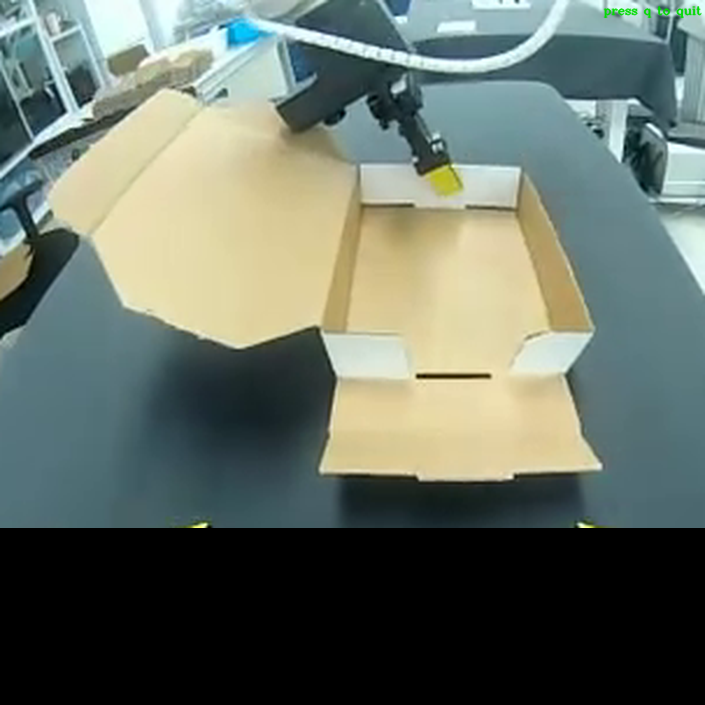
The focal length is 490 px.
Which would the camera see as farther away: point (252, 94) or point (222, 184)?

Point (252, 94).

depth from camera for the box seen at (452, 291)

34 cm.

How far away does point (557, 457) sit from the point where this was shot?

22 cm.

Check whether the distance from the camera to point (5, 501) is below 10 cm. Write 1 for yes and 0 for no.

0

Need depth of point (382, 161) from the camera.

59 cm.

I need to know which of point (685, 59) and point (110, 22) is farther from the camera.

Point (110, 22).

